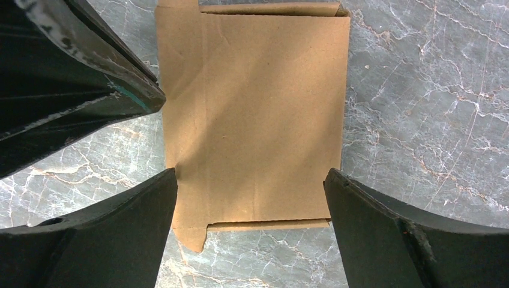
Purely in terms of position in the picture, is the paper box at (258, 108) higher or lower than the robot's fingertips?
Higher
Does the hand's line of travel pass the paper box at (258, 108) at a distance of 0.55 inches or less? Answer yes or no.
No
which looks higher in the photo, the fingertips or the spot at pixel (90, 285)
The fingertips
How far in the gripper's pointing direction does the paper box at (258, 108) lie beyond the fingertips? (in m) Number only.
0.025
